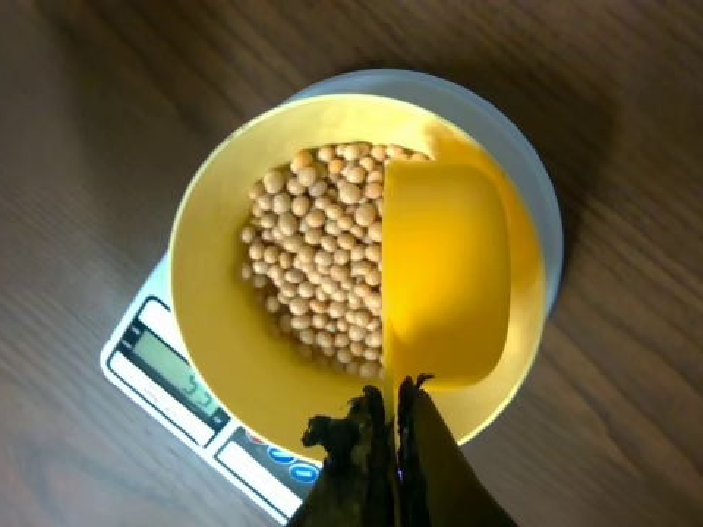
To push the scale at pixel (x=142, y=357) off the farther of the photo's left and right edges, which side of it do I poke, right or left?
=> Left
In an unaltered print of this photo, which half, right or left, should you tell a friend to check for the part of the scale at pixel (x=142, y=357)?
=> Left
